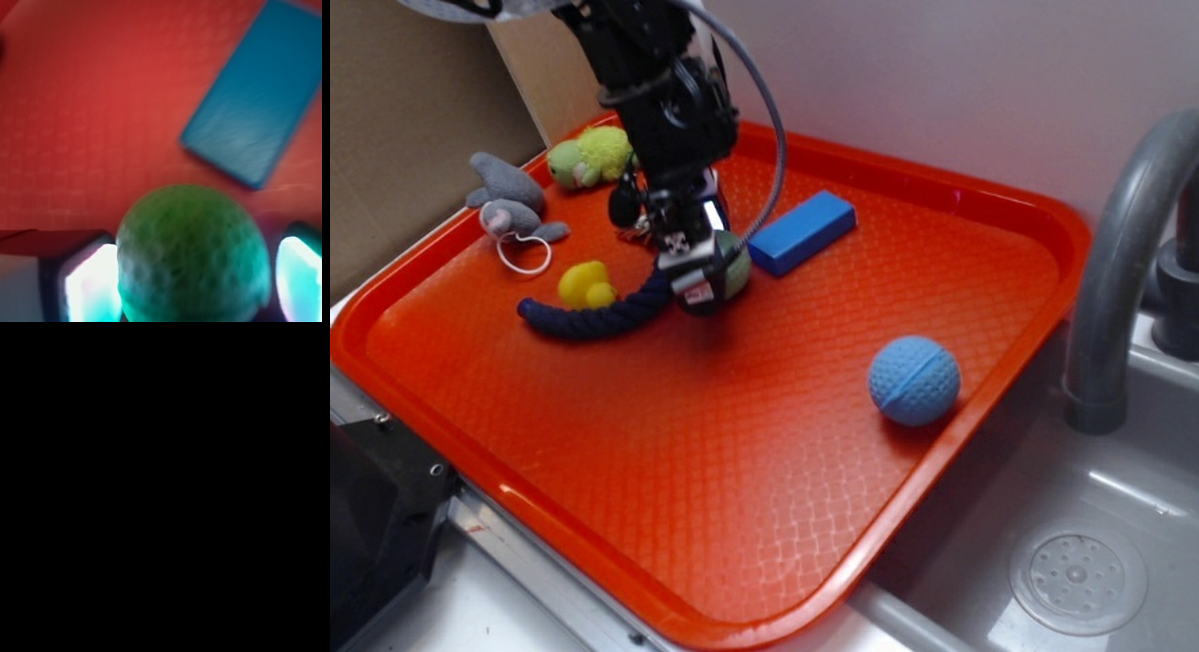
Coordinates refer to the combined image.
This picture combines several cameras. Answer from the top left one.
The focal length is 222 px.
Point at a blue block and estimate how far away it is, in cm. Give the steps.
Location: (265, 107)
Edge pixels: (225, 66), (305, 112)
Span in pixels = √((305 − 225)² + (112 − 66)²) = 92 px
Physical span ≈ 3.5 cm
Depth = focal length × physical span / span in pixels = 222 × 3.5 / 92 = 8.4 cm
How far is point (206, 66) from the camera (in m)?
0.094
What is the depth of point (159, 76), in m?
0.096
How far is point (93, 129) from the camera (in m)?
0.097
